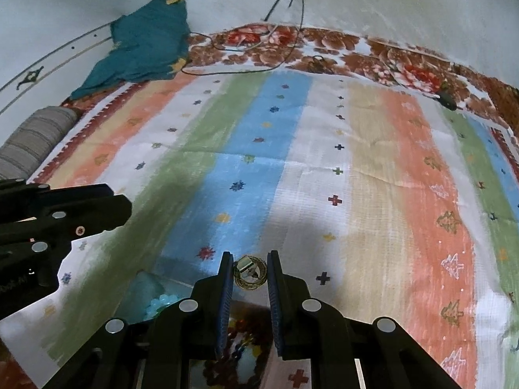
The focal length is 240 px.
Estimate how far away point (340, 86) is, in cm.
56.8
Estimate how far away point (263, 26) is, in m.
0.81
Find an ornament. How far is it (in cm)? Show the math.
Position in the image: (251, 273)
Opposite edges: (250, 255), (250, 290)
Apparent span = 290 - 255 = 35 px
Physical span ≈ 1.7 cm
Depth = focal length * physical span / apparent span = 240 * 1.7 / 35 = 11.7 cm
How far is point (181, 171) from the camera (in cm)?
38.9
